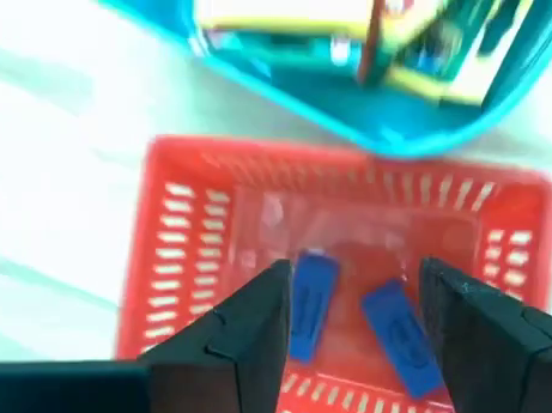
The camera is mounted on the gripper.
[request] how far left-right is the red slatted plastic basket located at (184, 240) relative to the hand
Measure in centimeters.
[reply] 7.6 left
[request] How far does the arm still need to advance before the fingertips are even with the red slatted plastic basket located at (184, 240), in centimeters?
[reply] 7.0
